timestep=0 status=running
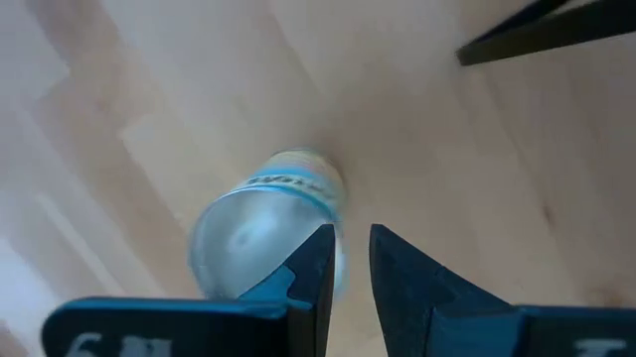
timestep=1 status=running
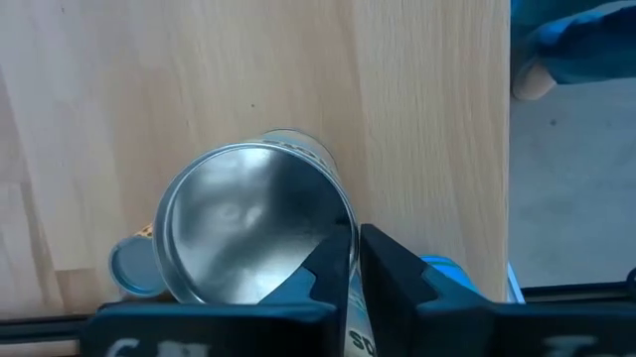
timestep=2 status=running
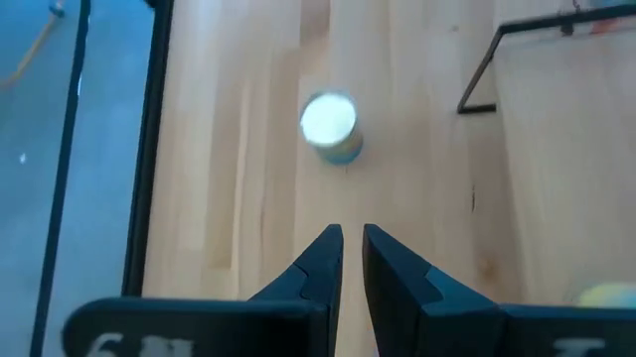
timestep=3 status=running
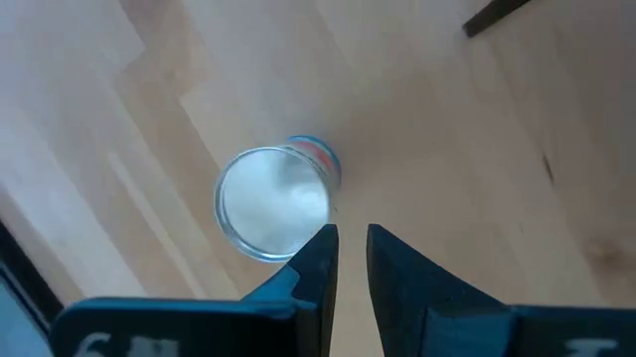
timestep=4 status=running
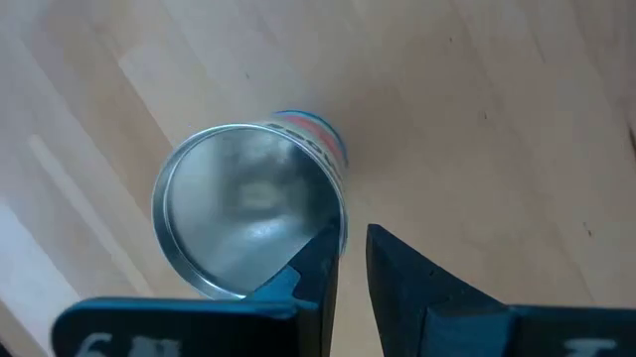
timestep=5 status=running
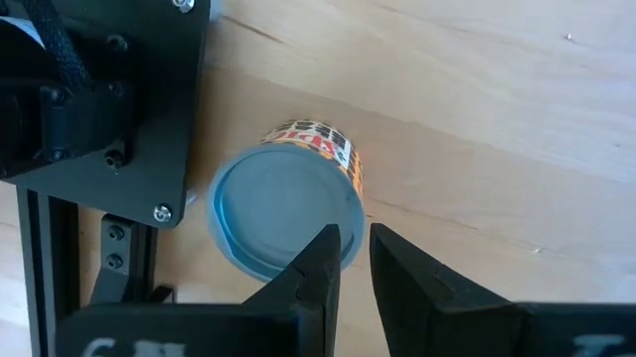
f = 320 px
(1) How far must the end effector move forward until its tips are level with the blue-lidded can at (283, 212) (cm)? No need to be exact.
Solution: 2
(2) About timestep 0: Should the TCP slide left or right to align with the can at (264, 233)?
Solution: left
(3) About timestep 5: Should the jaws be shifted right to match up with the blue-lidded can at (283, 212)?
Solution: no
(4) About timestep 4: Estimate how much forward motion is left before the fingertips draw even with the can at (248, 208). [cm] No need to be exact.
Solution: 2
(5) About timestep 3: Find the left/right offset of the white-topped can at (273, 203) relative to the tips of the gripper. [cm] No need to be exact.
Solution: 4 left
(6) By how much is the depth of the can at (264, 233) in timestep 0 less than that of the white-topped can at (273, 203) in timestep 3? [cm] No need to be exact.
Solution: 5
